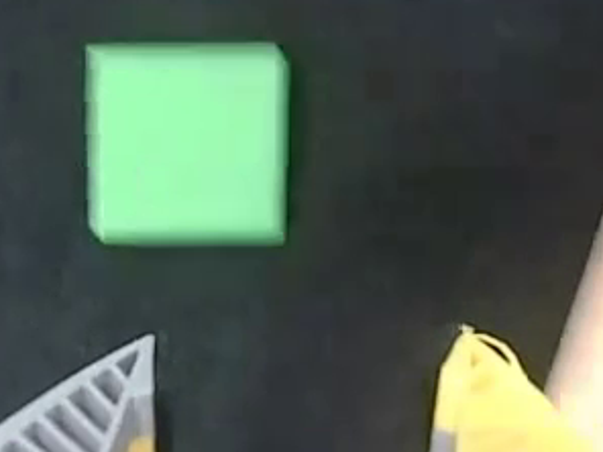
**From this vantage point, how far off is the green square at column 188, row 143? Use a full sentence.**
Looking through the camera, the green square at column 188, row 143 is about 168 mm away.

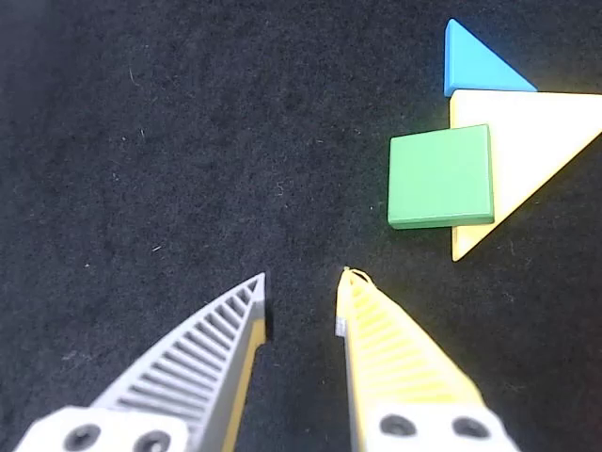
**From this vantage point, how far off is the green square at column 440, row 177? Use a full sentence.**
Looking through the camera, the green square at column 440, row 177 is about 149 mm away.

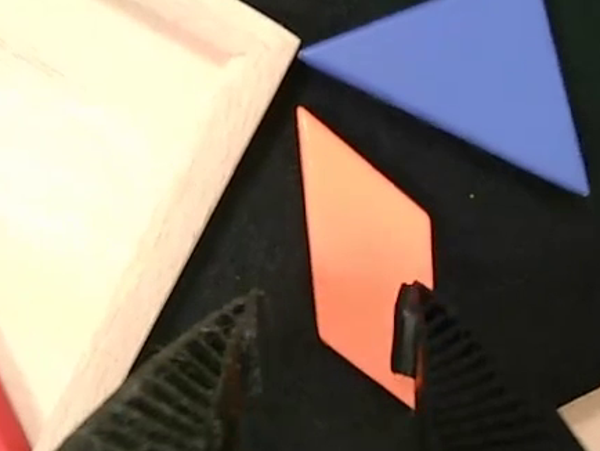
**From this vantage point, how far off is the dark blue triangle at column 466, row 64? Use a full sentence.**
Looking through the camera, the dark blue triangle at column 466, row 64 is about 124 mm away.

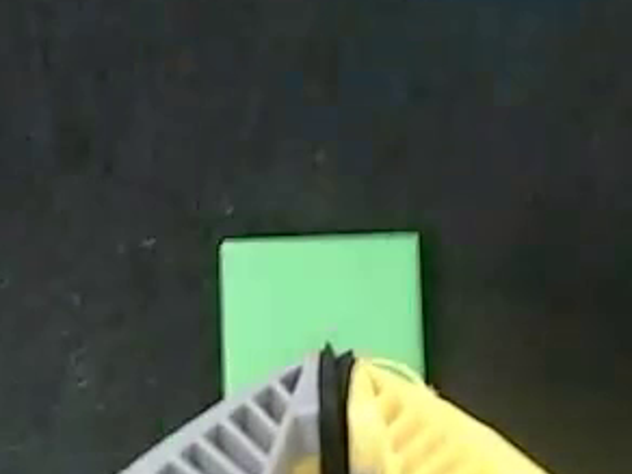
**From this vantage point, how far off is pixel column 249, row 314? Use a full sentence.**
Looking through the camera, pixel column 249, row 314 is about 174 mm away.

